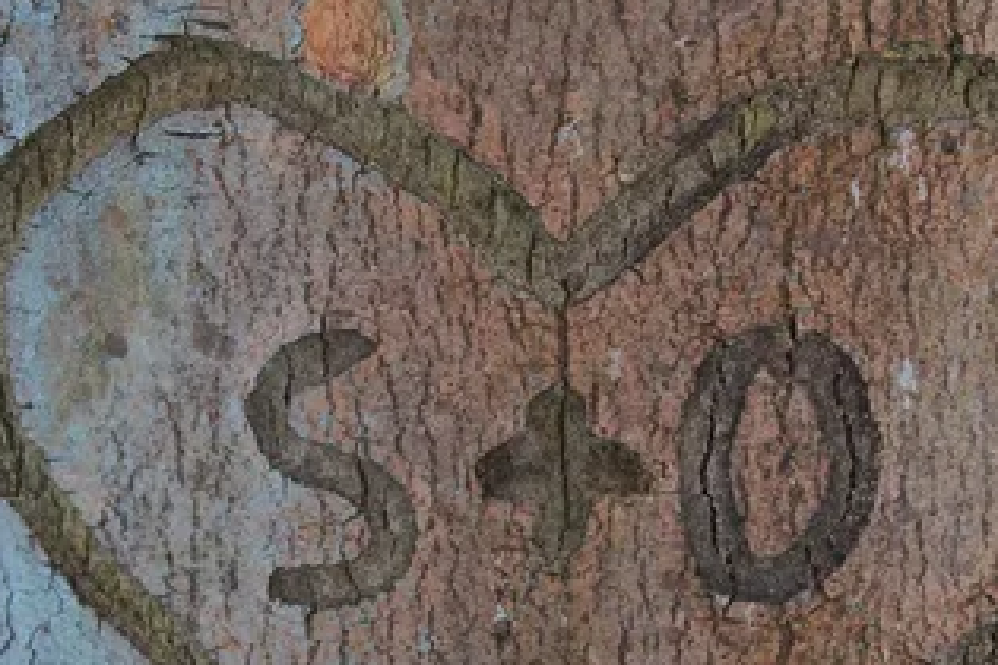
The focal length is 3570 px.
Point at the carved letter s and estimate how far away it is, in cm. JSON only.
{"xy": [331, 476], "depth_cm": 75.1}
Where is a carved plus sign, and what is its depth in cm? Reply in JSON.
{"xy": [559, 473], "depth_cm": 74.8}
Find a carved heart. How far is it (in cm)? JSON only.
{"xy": [559, 286], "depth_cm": 74.5}
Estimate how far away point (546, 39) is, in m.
0.743
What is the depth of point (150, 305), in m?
0.756
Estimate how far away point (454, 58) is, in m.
0.744
